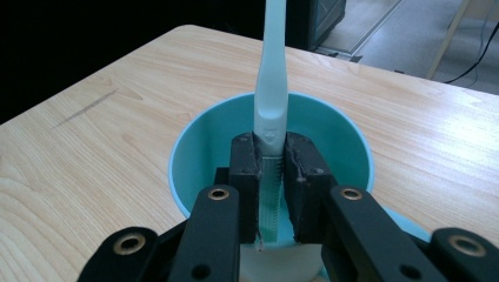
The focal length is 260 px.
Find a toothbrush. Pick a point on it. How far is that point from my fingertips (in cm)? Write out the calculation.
Where the fingertips would meet: pixel (269, 155), depth: about 11.2 cm
Toothbrush: pixel (271, 92), depth: about 9.2 cm
Ahead = object depth - fingertip depth = 9.2 - 11.2 = -2.0 cm
Right of the fingertips: about -0.1 cm
Down from the fingertips: about -2.4 cm
Straight-line distance = sqrt(ahead^2 + right^2 + down^2) = sqrt((-2.0)^2 + (-0.1)^2 + (-2.4)^2) = 3.1 cm
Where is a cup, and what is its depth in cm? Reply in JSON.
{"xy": [288, 261], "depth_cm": 8.8}
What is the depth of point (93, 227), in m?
0.21
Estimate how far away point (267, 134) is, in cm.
9.6
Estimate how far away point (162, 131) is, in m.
0.28
